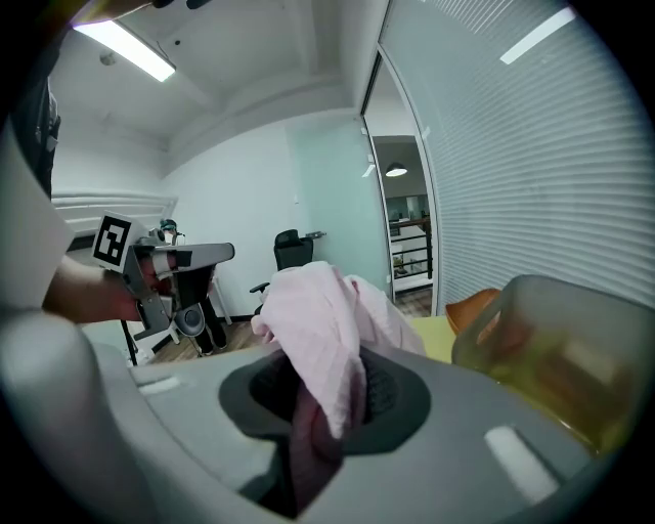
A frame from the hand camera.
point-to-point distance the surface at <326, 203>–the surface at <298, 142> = 0.8 metres
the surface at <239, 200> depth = 1.8 metres
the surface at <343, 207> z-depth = 1.7 metres
